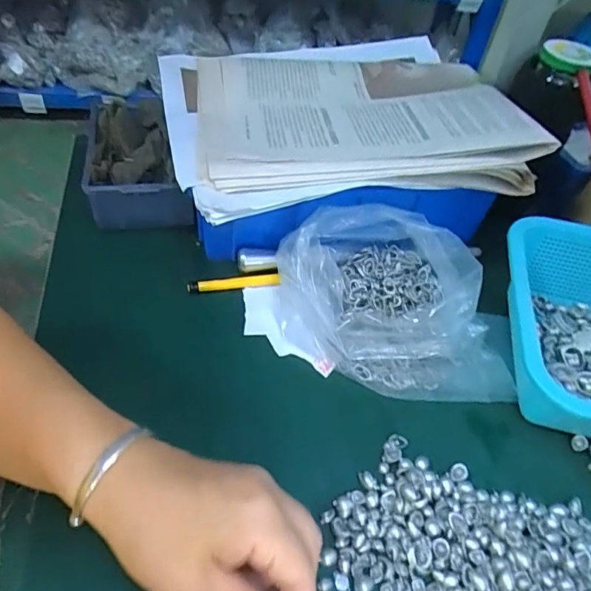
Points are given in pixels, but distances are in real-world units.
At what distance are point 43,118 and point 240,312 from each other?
2.322 metres

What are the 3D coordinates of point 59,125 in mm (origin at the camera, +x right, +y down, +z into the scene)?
(-1102, -795, 2194)

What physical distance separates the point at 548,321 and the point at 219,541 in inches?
13.40

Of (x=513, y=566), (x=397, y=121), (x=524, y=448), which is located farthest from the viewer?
(x=397, y=121)

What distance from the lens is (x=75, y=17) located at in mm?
2296

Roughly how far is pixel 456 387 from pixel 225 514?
8.76 inches

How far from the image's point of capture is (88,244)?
1.424ft

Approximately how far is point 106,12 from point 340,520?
2.516 m

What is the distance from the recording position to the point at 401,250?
16.39 inches

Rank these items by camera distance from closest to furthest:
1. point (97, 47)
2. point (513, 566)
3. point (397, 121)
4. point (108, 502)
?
1. point (108, 502)
2. point (513, 566)
3. point (397, 121)
4. point (97, 47)

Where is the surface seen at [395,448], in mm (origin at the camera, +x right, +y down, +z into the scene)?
(71, 108, 333)

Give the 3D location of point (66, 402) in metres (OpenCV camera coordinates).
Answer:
(-0.120, 0.056, 0.245)

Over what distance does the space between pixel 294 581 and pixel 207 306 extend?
231 mm

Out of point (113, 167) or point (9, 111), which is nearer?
point (113, 167)

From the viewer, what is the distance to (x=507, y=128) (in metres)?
0.377

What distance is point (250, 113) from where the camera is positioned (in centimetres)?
41.1

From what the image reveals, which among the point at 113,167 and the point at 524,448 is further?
the point at 113,167

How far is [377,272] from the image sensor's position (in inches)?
15.78

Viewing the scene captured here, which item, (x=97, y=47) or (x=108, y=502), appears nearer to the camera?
(x=108, y=502)

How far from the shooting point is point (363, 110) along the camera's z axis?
0.421 metres

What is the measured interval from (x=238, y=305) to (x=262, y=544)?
0.222m

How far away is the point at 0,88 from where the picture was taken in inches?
83.09

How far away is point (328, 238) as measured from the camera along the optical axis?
0.395 m
